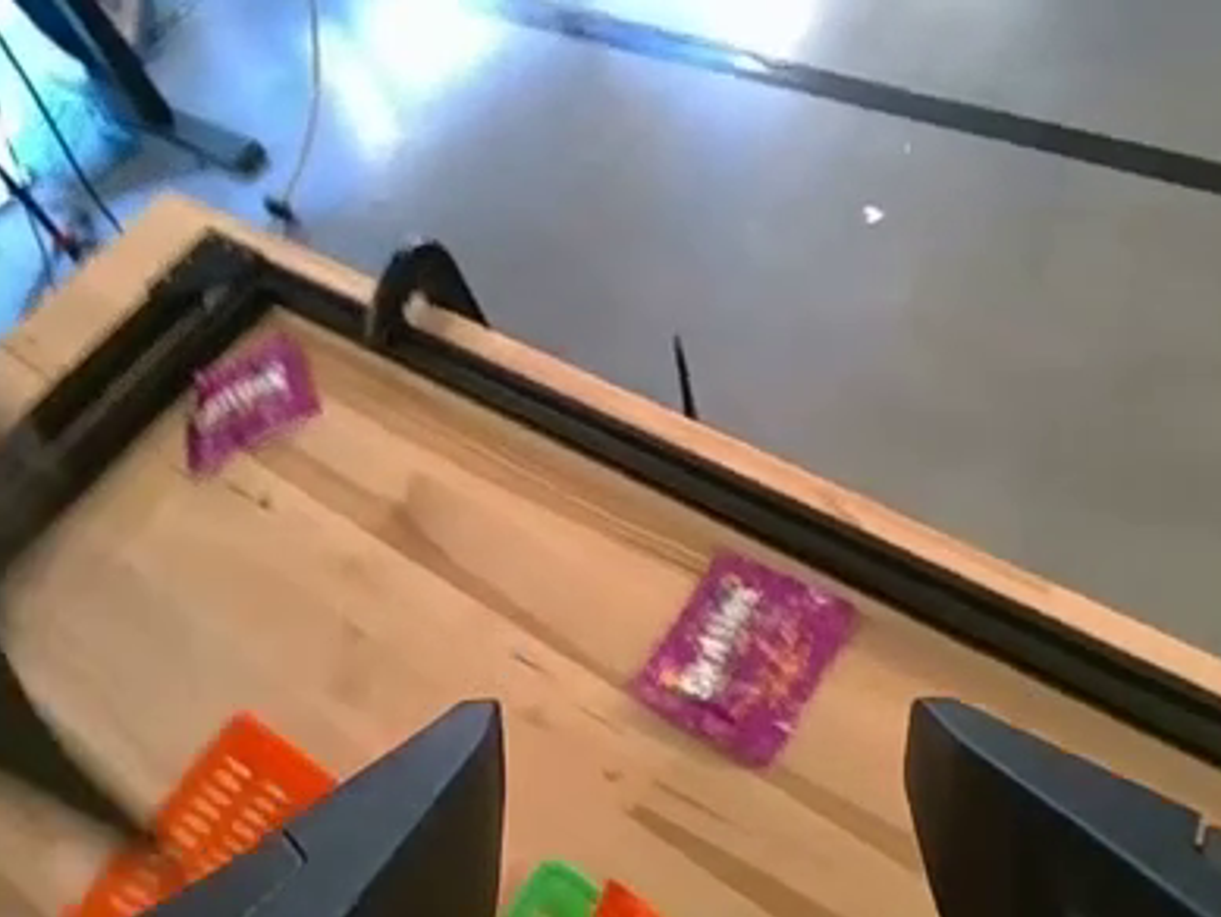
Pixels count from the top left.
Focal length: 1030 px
How wide is the purple packet located at (745,654) where the fingers would close on it? Report lengths in inches.
2.7 inches.

